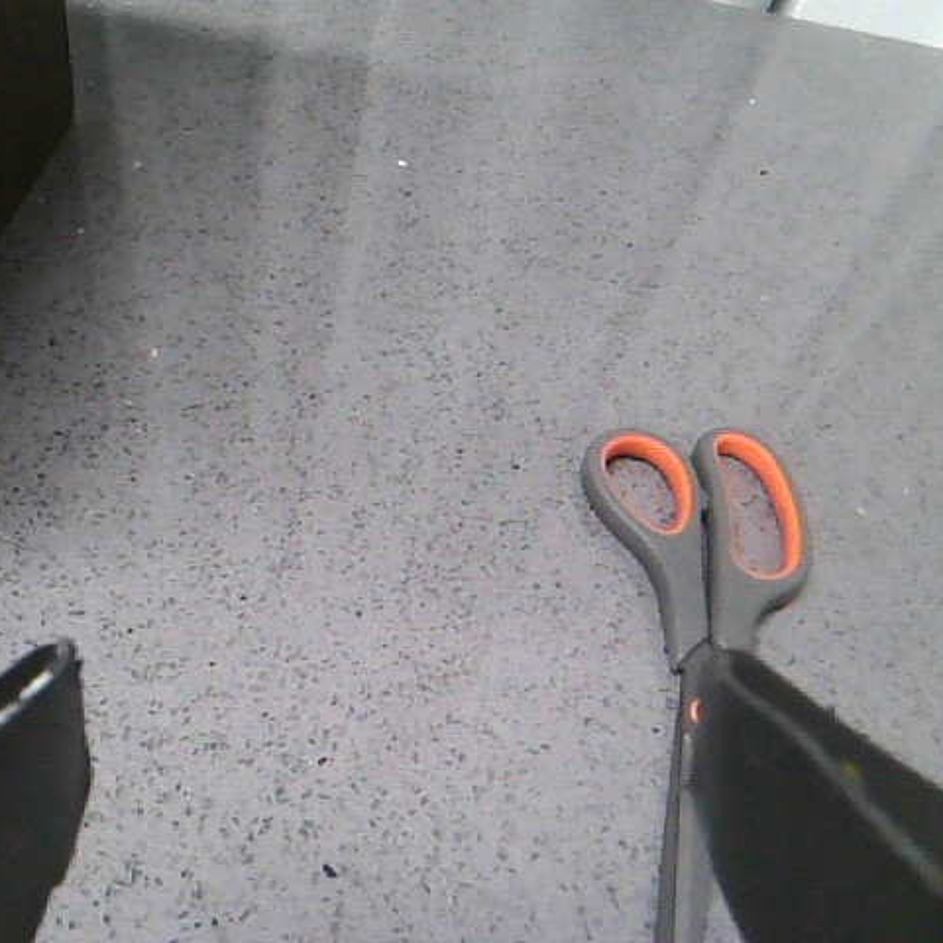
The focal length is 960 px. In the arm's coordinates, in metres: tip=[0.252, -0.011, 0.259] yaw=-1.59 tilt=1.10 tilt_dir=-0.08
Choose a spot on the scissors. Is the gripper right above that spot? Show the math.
Scissors: at (716, 598)
Where the gripper would land: below the picture
Offset right in the picture: about 0.117 m
Offset up in the picture: about 0.116 m
Picture right, in the arm's axes = (cos(yaw), sin(yaw)) = (cos(-1.59), sin(-1.59)) = (-0.019, -1.000)
Picture up, in the arm's axes = (-sin(yaw), cos(yaw)) = (1.000, -0.019)
Move = offset right * picture right + offset up * picture up = 0.117 * (-0.019, -1.000) + 0.116 * (1.000, -0.019) = (0.114, -0.119) m
New position = tip + move = (0.252, -0.011) + (0.114, -0.119) = (0.366, -0.130) m
Distance to move = sqrt(0.114^2 + (-0.119)^2) = 0.165 m
Lined up (within 0.02 m)? 0.165 >= 0.02, so no
